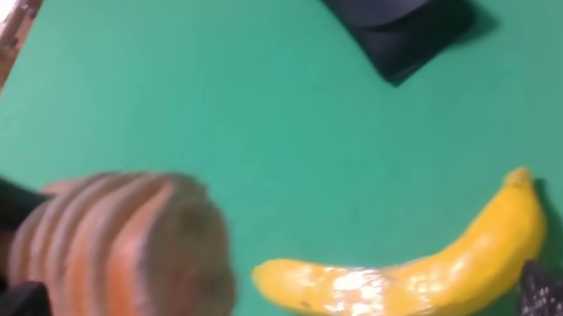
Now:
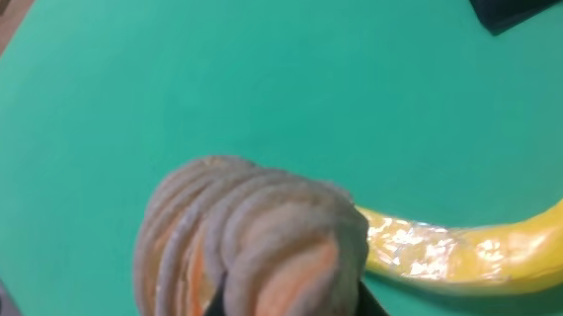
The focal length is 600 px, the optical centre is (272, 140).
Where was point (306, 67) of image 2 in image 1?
[243, 140]
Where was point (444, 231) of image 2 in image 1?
[377, 272]
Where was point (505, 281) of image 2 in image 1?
[433, 311]
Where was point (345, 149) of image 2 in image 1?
[287, 210]
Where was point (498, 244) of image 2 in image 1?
[423, 277]
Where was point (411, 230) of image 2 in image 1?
[349, 275]
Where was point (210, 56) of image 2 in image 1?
[158, 144]
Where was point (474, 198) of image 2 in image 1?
[403, 236]
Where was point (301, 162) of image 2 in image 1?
[251, 229]
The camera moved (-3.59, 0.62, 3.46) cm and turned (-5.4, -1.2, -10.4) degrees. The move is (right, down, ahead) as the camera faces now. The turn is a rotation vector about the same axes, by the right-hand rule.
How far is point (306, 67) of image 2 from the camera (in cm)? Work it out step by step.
In image 1: (243, 140)
Lens distortion: small
Corrected for the turn = (243, 140) rotated by (5.4, 1.2, 10.4) degrees = (261, 79)
Parallax in x = 261 − 306 = -45 px
Pixels from centre = 261 − 272 = -11 px
Depth = (focal length × move right − pixels from centre × move ahead) / parallax = (600 × (-3.59) − (-11) × 3.46) / (-45) = (-2154 − (-38.06)) / (-45) = -2115.94 / (-45) = 47.0 cm
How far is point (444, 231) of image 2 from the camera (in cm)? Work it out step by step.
In image 1: (377, 272)
Lens distortion: small
Corrected for the turn = (377, 272) rotated by (5.4, 1.2, 10.4) degrees = (368, 232)
Parallax in x = 368 − 444 = -76 px
Pixels from centre = 368 − 272 = 96 px
Depth = (focal length × move right − pixels from centre × move ahead) / parallax = (600 × (-3.59) − 96 × 3.46) / (-76) = (-2154 − 332.16) / (-76) = -2486.16 / (-76) = 32.7 cm
